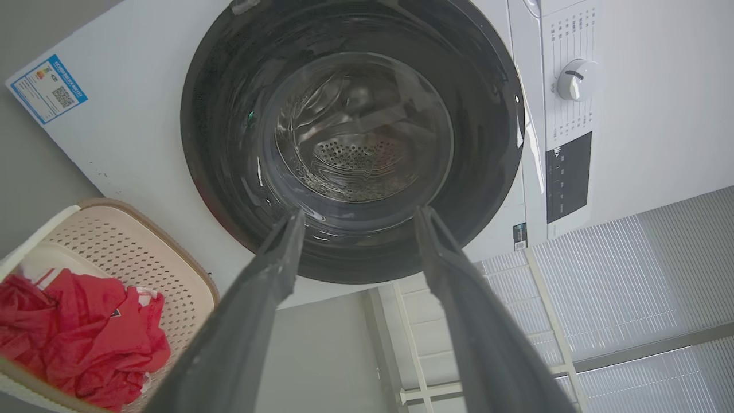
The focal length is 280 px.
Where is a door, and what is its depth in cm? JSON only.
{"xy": [355, 35], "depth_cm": 35.6}
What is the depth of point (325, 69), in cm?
40.5
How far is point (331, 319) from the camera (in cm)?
129.8
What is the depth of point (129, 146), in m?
0.442
